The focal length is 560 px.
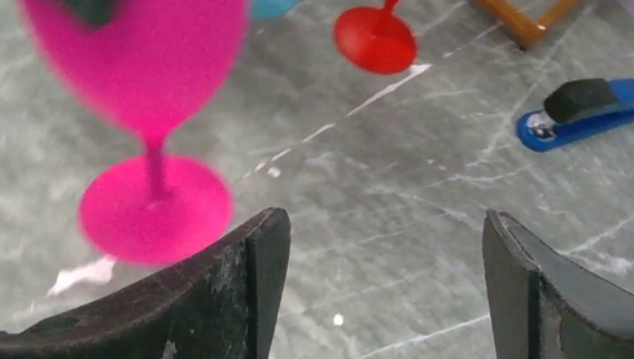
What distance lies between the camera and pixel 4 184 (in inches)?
14.66

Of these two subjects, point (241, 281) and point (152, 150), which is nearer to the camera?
point (241, 281)

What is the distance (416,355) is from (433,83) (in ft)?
0.749

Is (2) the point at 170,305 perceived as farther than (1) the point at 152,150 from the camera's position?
No

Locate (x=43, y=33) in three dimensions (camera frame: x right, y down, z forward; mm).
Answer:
(-88, -48, 197)

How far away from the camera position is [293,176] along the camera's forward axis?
1.340ft

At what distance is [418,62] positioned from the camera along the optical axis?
1.578 feet

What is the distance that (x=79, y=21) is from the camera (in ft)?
0.593

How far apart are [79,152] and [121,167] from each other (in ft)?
0.296

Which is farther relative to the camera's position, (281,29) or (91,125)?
(281,29)

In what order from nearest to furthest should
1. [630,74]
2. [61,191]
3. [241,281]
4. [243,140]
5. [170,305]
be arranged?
[170,305] < [241,281] < [61,191] < [243,140] < [630,74]

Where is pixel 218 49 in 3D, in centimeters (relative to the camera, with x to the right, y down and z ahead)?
(-3.5, -4.7, 20.9)

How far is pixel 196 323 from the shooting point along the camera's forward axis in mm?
96

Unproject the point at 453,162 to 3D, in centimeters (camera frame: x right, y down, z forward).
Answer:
(10.9, -1.3, 43.9)

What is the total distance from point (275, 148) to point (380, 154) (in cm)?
7.9

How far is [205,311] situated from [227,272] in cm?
1.3

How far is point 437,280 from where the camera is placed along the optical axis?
0.391 meters

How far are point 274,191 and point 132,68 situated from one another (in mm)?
209

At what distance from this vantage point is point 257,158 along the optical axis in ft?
1.346

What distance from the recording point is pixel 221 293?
10.8cm

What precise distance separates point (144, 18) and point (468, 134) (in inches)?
12.79

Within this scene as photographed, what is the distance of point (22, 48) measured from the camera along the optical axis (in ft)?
1.371

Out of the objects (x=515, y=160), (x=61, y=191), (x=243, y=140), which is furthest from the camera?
(x=515, y=160)
